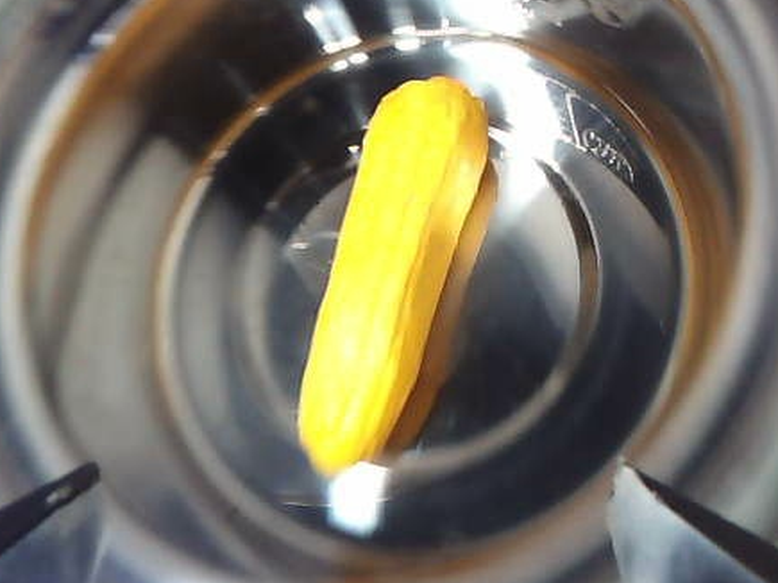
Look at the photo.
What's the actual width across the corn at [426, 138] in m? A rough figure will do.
0.04
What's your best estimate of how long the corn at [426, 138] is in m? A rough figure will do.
0.13
